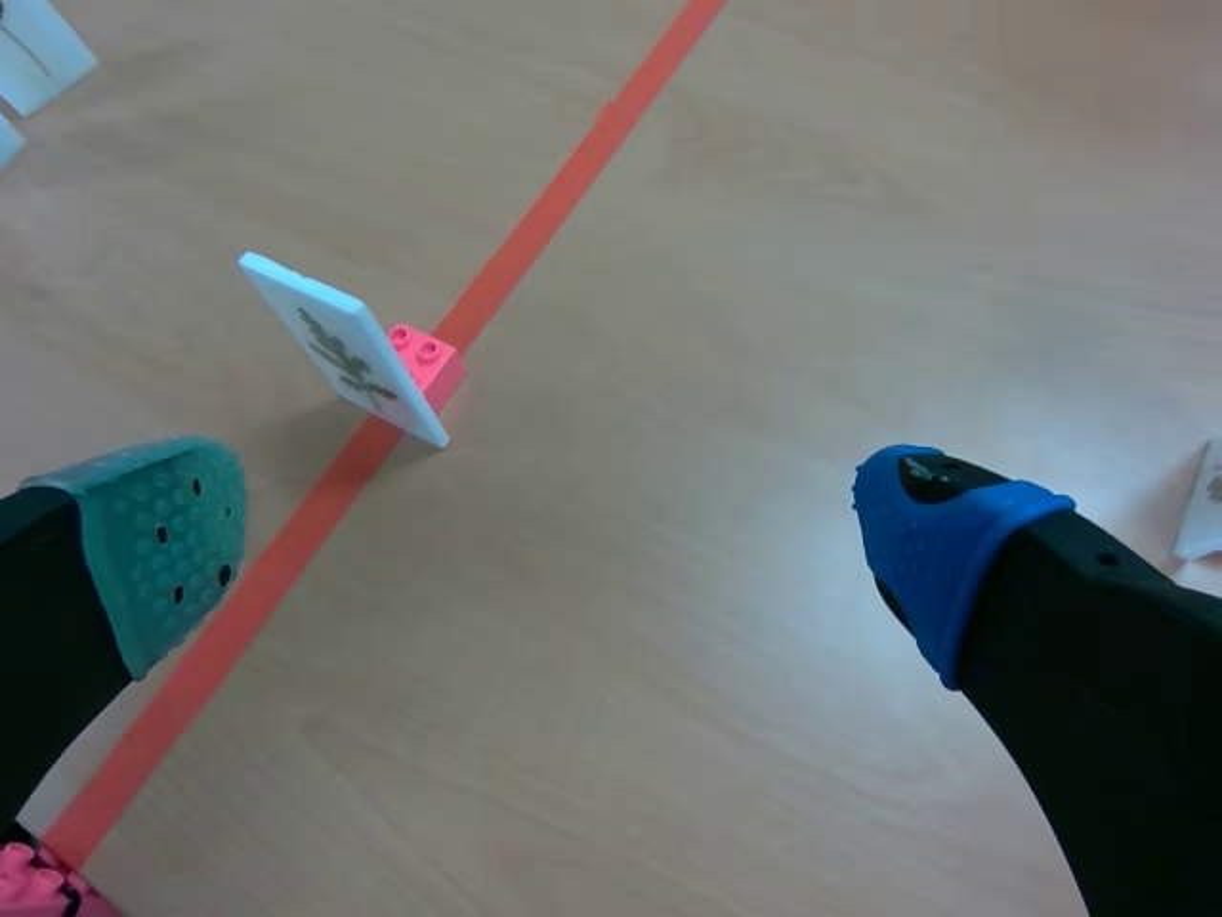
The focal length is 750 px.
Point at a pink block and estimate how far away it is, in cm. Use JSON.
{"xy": [434, 363], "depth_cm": 31.4}
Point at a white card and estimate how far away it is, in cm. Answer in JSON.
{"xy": [333, 325], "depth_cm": 26.1}
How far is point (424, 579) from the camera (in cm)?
29.6
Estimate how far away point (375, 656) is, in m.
0.285
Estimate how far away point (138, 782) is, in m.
0.273
